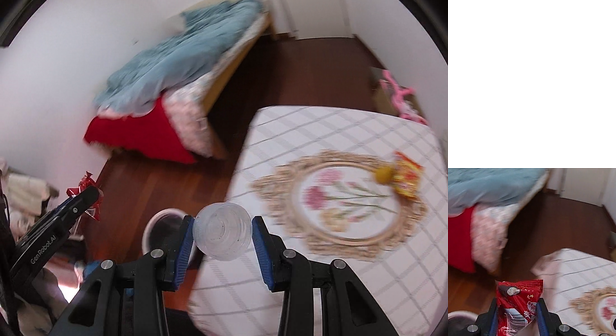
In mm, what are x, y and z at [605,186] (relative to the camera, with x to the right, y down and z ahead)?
(1358, -1216, 2110)

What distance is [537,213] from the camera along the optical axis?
1.722 m

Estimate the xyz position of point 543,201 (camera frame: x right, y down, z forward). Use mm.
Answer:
(188, -781, 2073)

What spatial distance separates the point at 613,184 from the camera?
1.861 m

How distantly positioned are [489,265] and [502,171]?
1.005 meters

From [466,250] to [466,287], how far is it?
272 millimetres

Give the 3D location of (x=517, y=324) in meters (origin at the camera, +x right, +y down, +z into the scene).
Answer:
(-0.012, 0.061, 0.107)

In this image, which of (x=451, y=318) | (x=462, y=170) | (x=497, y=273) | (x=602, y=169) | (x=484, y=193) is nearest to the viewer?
(x=451, y=318)

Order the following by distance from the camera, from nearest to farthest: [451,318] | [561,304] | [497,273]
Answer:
[561,304] → [451,318] → [497,273]

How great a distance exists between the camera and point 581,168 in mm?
1978

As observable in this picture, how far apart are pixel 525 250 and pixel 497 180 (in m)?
0.657

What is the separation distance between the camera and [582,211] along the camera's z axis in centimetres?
206.0

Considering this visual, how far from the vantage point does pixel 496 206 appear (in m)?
0.674

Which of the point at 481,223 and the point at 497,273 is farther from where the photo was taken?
the point at 497,273

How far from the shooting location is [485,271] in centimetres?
96.6

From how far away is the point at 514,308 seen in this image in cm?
10.8

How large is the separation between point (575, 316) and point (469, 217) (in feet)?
2.085

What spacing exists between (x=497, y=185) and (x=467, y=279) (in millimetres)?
652

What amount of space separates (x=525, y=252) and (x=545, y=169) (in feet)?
4.181

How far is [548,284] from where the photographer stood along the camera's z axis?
1.593 feet

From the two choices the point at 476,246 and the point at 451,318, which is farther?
the point at 476,246

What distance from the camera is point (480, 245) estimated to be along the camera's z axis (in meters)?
0.691

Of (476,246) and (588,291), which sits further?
(476,246)
